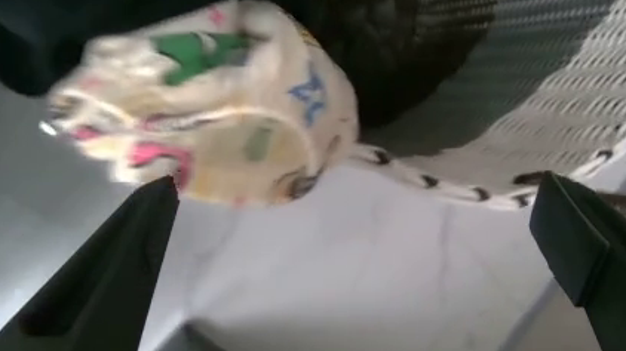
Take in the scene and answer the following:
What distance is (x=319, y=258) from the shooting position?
76.0 cm

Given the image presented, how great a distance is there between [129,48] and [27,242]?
1.697ft

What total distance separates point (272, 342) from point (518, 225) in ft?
1.684

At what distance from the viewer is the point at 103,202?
62.3 centimetres

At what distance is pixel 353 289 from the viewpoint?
79.5cm

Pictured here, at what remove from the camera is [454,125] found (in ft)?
1.579

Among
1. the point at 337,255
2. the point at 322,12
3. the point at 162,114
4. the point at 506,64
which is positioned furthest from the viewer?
the point at 337,255

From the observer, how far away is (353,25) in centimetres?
68.1

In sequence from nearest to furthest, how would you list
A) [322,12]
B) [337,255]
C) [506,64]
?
[506,64], [322,12], [337,255]

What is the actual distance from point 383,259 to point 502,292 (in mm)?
294

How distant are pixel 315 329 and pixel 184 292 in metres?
0.227

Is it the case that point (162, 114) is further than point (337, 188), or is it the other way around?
point (337, 188)

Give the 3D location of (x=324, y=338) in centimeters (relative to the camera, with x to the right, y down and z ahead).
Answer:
(1.9, 27.3, 79.1)

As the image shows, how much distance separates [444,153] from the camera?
410 mm

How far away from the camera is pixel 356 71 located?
2.226ft

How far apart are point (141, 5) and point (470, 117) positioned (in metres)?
0.360

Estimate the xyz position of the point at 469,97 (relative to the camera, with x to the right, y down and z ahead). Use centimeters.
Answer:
(16.9, -8.4, 52.1)

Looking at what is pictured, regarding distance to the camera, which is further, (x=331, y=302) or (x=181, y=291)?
(x=331, y=302)

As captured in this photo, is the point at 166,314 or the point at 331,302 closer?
the point at 166,314

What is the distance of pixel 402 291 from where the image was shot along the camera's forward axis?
83.4 cm

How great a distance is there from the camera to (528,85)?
471mm

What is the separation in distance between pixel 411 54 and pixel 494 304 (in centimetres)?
53.9

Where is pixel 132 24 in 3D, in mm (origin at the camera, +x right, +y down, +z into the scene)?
(-74, -62, 202)
